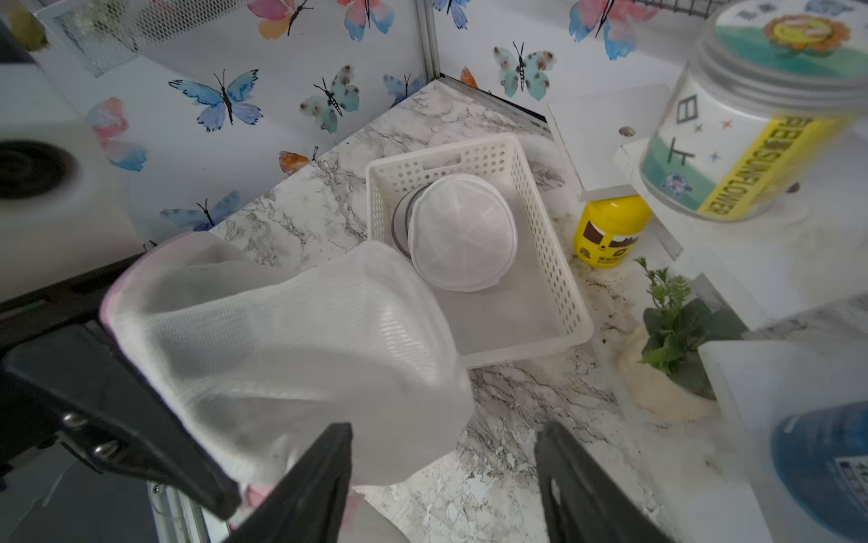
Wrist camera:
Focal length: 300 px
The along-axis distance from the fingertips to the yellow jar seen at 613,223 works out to 11 inches.
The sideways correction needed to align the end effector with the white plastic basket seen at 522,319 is 5 inches to the right.
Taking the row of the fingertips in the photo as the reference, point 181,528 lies below it.
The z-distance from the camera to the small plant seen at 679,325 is 11 inches.
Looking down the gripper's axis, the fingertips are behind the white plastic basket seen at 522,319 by 11 inches.
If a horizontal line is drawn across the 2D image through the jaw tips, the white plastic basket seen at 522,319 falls above it.
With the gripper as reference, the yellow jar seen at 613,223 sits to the right.
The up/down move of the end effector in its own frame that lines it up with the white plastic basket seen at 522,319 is 6 inches down.
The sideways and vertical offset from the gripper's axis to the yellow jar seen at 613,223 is 8 inches to the right and 1 inch down.
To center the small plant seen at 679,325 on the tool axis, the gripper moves 9 inches to the right and 3 inches down.
